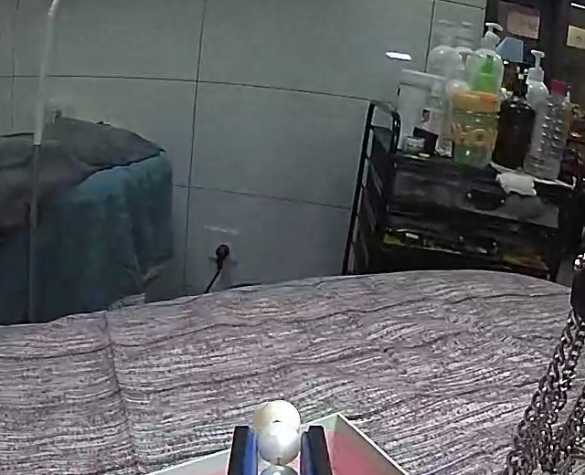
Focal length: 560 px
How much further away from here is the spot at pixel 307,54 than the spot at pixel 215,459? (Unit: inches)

44.0 inches

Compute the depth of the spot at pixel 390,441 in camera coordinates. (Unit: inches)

15.4 inches

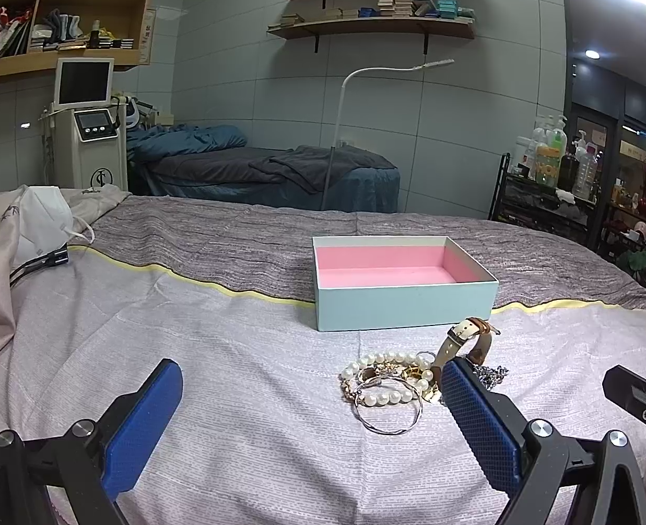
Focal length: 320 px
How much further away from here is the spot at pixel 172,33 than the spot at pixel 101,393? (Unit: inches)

80.3 inches

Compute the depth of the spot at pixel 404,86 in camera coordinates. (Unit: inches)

57.7 inches

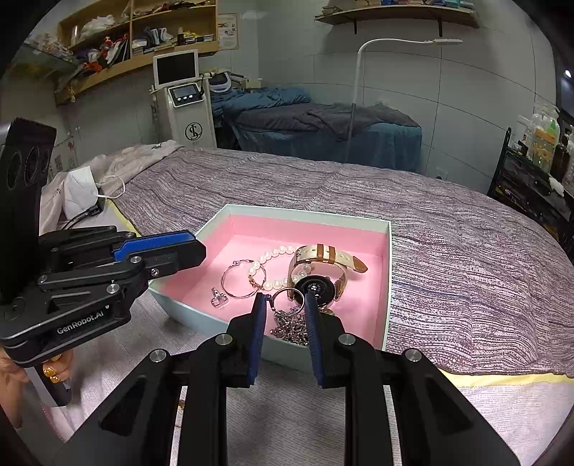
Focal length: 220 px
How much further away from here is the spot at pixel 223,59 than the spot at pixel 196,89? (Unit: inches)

28.1 inches

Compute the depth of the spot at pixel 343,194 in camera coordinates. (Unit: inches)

14.0 inches

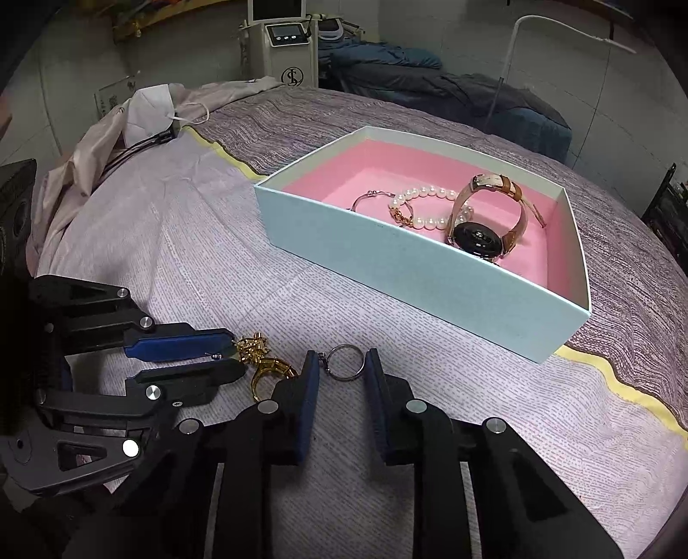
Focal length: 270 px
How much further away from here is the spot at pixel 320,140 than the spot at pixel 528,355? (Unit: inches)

7.3 inches

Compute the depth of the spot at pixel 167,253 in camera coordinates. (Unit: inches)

6.5 inches

